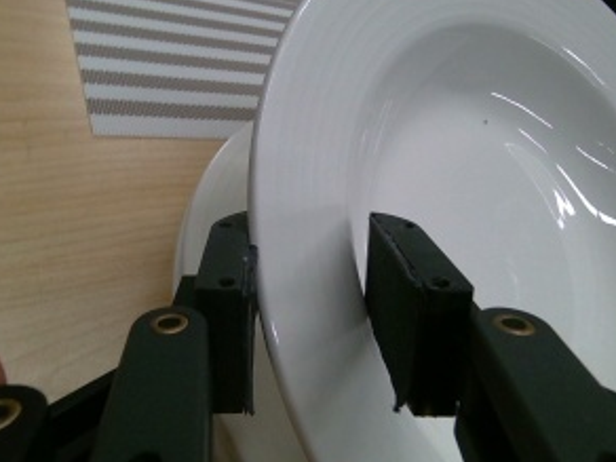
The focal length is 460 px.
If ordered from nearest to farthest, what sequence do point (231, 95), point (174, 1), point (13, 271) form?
point (13, 271) → point (231, 95) → point (174, 1)

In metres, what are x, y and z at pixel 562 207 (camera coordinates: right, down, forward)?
(0.104, -0.010, 0.196)

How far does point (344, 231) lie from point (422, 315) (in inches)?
1.22

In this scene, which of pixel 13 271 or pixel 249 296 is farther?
pixel 13 271

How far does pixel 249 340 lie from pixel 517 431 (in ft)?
0.137

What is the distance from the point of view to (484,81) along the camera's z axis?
0.175m

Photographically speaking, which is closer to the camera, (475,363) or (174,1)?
(475,363)

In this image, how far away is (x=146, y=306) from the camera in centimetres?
16.4

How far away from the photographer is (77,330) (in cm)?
14.8

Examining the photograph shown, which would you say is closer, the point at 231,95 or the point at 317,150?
the point at 317,150

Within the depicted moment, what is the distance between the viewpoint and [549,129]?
0.190 meters

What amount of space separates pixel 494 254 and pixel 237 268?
127 mm

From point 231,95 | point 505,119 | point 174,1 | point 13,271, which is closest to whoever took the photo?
point 13,271

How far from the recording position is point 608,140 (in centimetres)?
19.2

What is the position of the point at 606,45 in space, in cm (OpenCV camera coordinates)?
(11.7, -7.3, 18.9)

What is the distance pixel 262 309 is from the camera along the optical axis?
3.42 inches

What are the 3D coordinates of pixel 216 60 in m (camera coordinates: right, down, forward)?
(-0.057, -0.105, 0.276)

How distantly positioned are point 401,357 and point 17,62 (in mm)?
223

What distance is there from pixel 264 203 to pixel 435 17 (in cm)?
9.0

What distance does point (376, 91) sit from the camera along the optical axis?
0.400ft

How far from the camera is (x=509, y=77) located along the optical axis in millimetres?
177

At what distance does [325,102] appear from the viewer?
0.102 meters

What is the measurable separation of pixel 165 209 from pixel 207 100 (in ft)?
0.278
